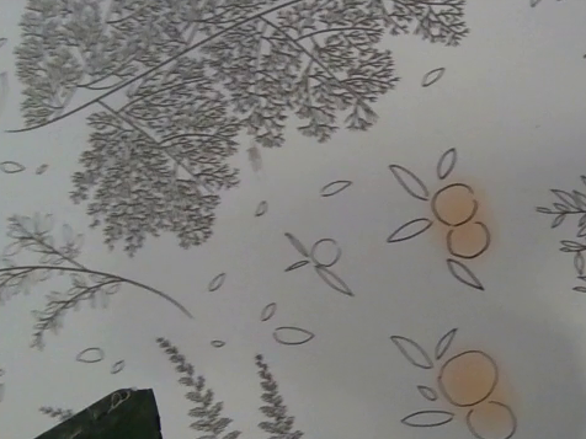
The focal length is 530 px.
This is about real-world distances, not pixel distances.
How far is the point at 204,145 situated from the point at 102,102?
35 millimetres

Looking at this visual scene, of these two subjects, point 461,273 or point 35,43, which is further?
point 35,43

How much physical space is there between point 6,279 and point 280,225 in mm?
87

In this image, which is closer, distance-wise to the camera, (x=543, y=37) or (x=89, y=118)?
(x=543, y=37)

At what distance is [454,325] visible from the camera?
11.0 cm

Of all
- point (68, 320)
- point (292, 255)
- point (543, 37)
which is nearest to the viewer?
point (543, 37)

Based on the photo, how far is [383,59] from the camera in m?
0.119

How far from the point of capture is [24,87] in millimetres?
165

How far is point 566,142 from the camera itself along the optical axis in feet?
0.334

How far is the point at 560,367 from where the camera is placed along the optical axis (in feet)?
0.329

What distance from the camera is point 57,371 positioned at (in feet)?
0.507

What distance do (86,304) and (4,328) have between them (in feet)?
0.100

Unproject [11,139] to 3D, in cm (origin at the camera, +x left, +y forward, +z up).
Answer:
(8.0, 16.6, 2.3)

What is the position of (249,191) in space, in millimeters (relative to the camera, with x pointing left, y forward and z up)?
(10, 132, 7)

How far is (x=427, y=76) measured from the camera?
11.5 centimetres

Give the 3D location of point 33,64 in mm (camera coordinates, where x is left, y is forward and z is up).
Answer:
(73, 164, 44)

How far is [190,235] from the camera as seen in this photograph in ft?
0.455

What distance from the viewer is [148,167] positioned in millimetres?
145

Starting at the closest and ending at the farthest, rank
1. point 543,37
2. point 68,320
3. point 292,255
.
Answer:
1. point 543,37
2. point 292,255
3. point 68,320

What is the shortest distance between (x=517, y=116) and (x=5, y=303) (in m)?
0.147

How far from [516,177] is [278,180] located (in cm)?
5.5

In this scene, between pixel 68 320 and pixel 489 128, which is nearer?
pixel 489 128
